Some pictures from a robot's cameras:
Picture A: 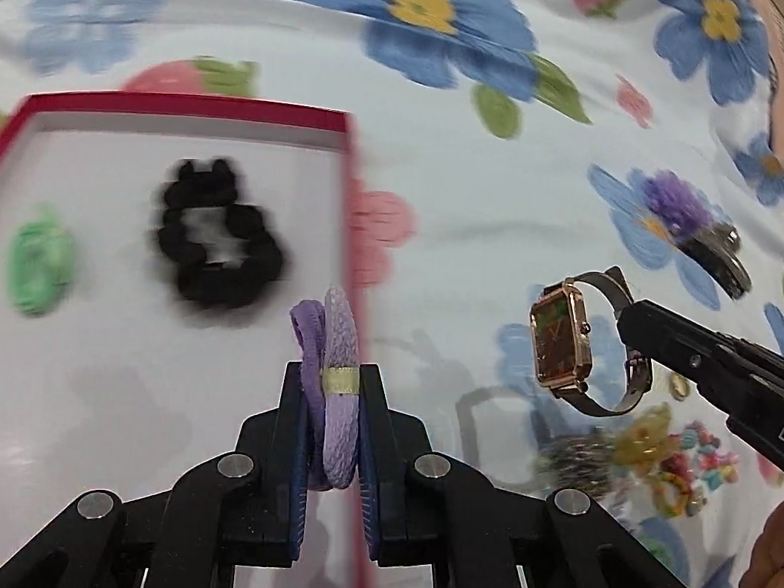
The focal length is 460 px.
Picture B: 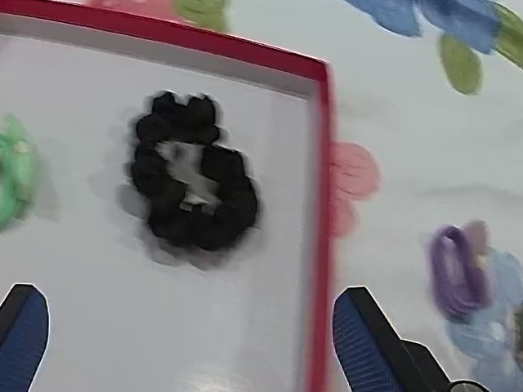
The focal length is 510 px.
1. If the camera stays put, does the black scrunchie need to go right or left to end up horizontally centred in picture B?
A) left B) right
B
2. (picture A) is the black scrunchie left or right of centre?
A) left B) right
A
